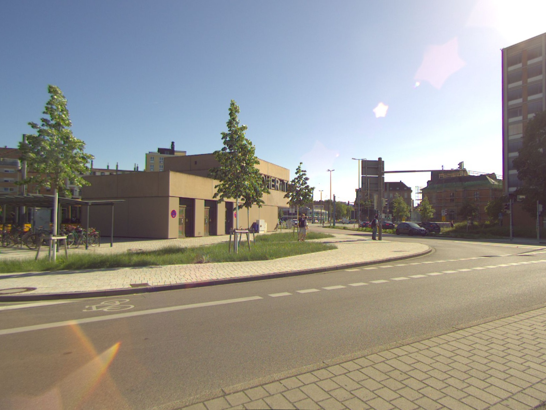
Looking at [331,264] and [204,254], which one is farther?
[204,254]

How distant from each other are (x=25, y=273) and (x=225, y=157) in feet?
25.2

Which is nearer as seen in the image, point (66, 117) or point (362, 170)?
point (66, 117)

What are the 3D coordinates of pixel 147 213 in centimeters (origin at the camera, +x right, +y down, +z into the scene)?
(-889, 57, 2392)

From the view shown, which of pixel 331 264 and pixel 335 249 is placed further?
pixel 335 249

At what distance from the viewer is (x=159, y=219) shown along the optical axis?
23462 mm

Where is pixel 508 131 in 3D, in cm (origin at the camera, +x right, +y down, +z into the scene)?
(5100, -1536, 7241)

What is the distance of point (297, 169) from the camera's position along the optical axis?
26.8m

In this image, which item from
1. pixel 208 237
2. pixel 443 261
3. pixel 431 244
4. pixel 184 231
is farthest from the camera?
pixel 184 231

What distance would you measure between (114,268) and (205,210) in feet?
59.1

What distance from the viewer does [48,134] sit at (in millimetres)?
11394

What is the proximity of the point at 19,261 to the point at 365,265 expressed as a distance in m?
10.7

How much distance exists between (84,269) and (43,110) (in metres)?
5.46

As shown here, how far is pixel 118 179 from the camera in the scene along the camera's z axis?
25.2 m

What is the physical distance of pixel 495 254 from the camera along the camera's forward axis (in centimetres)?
1329

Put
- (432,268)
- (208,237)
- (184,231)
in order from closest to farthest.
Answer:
1. (432,268)
2. (208,237)
3. (184,231)

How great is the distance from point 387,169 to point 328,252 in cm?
1512

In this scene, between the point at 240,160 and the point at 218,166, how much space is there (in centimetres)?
92

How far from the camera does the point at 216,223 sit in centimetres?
2855

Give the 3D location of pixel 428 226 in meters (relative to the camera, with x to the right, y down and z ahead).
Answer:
(20.67, 2.74, 44.51)

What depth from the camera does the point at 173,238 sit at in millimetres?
21962

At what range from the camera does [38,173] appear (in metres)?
11.3

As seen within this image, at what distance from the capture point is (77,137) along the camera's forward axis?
11.8 metres
